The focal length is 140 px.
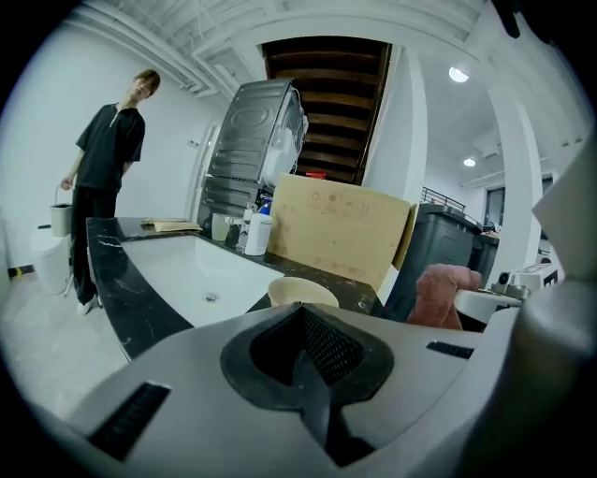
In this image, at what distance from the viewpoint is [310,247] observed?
21.45 inches

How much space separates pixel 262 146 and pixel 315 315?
978 millimetres

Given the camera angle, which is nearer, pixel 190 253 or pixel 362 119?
pixel 190 253

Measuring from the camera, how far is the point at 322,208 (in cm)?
50.4

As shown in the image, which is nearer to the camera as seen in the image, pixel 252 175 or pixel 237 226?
pixel 237 226

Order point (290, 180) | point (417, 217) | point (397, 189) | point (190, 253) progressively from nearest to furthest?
point (190, 253) < point (290, 180) < point (397, 189) < point (417, 217)

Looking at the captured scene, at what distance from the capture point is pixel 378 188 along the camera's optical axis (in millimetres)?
1153

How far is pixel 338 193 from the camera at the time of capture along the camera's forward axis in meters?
0.479

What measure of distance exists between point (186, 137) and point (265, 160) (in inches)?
79.09

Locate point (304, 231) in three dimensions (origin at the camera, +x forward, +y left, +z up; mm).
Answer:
(538, -23, 29)

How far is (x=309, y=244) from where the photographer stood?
0.544 meters

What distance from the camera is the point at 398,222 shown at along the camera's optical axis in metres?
0.450

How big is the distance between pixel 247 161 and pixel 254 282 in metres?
0.787

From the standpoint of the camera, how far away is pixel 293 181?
1.675 feet

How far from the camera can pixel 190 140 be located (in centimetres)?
164.1

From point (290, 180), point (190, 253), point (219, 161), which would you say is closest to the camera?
point (190, 253)

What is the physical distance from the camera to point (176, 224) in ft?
1.593

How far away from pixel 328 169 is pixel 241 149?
168.1 cm

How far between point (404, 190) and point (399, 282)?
59.1 cm

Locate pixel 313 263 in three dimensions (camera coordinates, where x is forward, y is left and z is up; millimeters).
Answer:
(554, -61, -97)

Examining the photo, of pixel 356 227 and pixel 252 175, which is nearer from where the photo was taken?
pixel 356 227

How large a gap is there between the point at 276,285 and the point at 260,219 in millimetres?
272

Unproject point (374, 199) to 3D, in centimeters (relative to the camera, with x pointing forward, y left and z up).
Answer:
(45.4, -26.9, 13.8)
